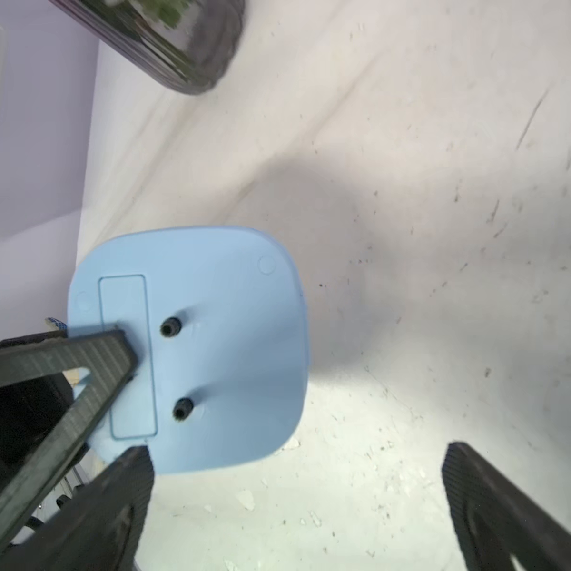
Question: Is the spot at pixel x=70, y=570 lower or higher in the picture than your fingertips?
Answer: The spot at pixel x=70, y=570 is lower in the picture.

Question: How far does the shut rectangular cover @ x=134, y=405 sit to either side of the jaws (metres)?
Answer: 0.06 metres to the left, approximately.

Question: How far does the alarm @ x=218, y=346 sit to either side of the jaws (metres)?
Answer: 0.03 metres to the left, approximately.

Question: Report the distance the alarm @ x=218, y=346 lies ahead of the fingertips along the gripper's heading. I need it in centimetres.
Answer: I'd say 3 centimetres.

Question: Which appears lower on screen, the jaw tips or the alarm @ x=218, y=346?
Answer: The jaw tips are lower in the frame.

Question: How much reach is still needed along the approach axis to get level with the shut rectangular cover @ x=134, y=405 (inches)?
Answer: 1 inch from the fingertips.

